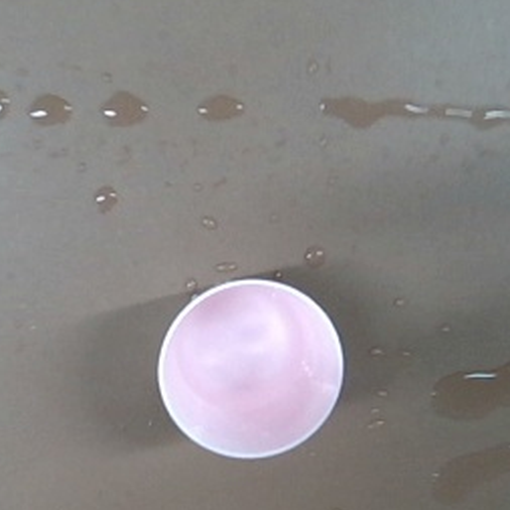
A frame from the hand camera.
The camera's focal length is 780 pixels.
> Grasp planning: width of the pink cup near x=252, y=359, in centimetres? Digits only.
9.0
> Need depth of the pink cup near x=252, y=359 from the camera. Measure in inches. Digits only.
15.7
